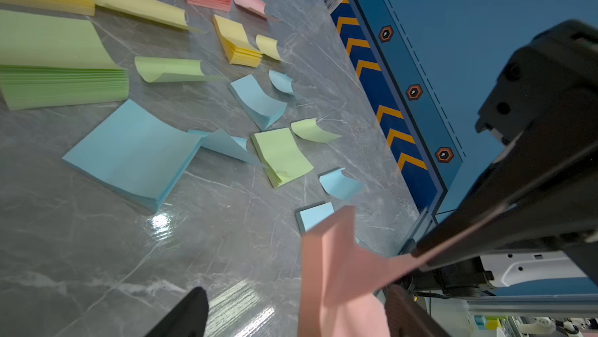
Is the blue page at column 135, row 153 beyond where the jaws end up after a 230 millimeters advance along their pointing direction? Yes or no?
No.
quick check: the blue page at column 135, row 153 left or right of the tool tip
Easy: left.
